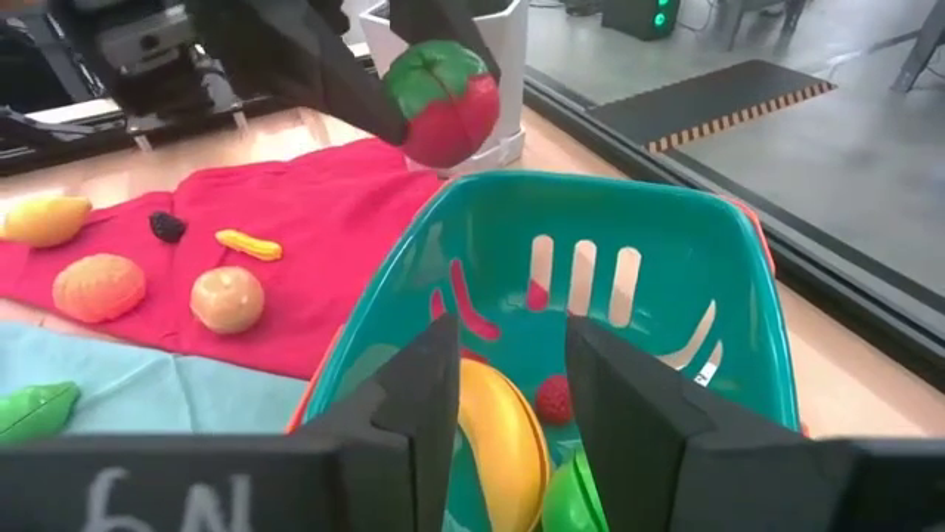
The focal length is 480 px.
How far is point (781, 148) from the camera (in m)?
2.074
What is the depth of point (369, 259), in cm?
36.5
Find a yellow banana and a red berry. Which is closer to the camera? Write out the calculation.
Yellow banana: at (496, 429), depth ≈ 22.6 cm
Red berry: at (555, 398), depth ≈ 26.2 cm
Compare the depths: 22.6 < 26.2
Closer: yellow banana
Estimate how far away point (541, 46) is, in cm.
319.5
